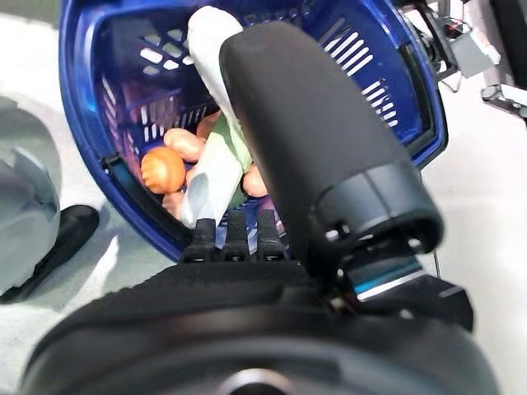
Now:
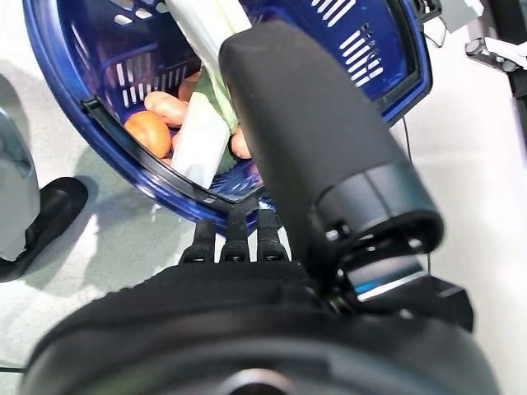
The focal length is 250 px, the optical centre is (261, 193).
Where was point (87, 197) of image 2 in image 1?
[97, 225]
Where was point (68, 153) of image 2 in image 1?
[85, 181]
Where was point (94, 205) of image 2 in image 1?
[104, 232]
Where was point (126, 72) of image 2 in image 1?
[149, 111]
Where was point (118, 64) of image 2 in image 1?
[143, 106]
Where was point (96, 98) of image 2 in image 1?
[117, 154]
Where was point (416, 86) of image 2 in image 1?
[431, 143]
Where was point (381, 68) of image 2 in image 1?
[396, 121]
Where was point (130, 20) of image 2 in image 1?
[157, 71]
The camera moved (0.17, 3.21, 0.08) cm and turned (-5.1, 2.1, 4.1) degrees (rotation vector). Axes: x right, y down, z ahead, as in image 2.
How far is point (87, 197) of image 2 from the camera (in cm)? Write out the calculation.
Match in image 1: (97, 225)
Lens distortion: small
With the camera's turn undone = (97, 225) rotated by (5.1, -2.1, -4.1) degrees = (87, 215)
Disparity in y = 215 − 197 = 18 px
Pixels from centre = 215 − 193 = 22 px
Depth = (focal length × move down − pixels from centre × move ahead) ÷ disparity = (250 × 3.21 − 22 × 0.08) ÷ 18 = (802.5 − 1.76) ÷ 18 = 800.74 ÷ 18 = 44.5 cm
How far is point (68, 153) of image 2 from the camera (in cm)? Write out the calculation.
Match in image 1: (85, 181)
Lens distortion: small
With the camera's turn undone = (85, 181) rotated by (5.1, -2.1, -4.1) degrees = (69, 171)
Disparity in y = 171 − 153 = 18 px
Pixels from centre = 171 − 193 = -22 px
Depth = (focal length × move down − pixels from centre × move ahead) ÷ disparity = (250 × 3.21 − (-22) × 0.08) ÷ 18 = (802.5 − (-1.76)) ÷ 18 = 804.26 ÷ 18 = 44.7 cm
